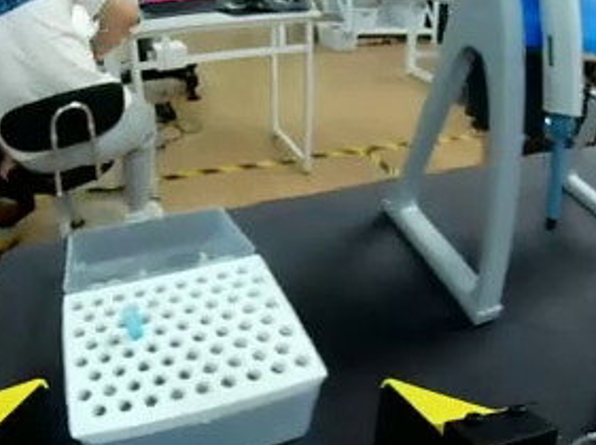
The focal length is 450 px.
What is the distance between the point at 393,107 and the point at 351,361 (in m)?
2.783

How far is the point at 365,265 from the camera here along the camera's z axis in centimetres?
39.2

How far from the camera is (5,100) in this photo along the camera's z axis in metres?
0.832

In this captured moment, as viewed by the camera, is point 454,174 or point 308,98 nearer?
point 454,174

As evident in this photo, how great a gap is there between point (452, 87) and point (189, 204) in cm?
162.3

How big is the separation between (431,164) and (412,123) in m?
0.510

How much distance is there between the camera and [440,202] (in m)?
0.484

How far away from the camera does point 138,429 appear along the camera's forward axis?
0.605 ft

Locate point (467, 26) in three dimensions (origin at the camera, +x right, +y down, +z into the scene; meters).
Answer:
(0.128, -0.139, 0.290)

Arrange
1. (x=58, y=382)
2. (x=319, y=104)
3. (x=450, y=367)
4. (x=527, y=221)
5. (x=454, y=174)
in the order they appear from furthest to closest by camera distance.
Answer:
(x=319, y=104) → (x=454, y=174) → (x=527, y=221) → (x=450, y=367) → (x=58, y=382)

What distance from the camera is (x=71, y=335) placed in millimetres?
222

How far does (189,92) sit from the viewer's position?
9.525 ft

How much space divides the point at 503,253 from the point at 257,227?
0.226 meters

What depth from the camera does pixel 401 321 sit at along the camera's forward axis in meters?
0.341

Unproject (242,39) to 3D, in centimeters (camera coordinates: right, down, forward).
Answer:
(-51.4, -189.7, 437.3)

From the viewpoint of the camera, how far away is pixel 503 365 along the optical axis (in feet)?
0.999

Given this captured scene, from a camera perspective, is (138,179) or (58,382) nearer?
(58,382)

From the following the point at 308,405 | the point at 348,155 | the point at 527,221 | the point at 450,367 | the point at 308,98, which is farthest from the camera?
the point at 348,155

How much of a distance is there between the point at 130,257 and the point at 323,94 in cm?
283.7

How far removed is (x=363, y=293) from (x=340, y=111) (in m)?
2.511

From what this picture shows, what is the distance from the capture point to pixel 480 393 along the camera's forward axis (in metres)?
0.285

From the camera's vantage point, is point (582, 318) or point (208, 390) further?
point (582, 318)

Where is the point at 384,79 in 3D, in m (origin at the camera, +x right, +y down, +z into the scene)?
(0.709, -1.102, 3.370)
